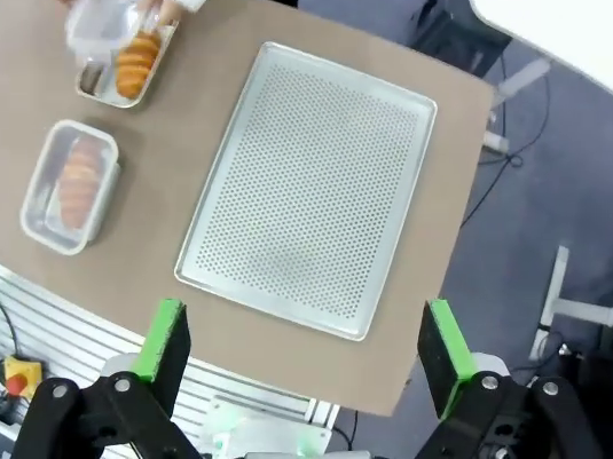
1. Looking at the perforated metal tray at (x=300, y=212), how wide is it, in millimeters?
306
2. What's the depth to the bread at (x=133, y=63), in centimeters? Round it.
60
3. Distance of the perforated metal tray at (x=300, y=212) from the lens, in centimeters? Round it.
63
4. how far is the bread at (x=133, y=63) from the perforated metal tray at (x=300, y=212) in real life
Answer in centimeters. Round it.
36
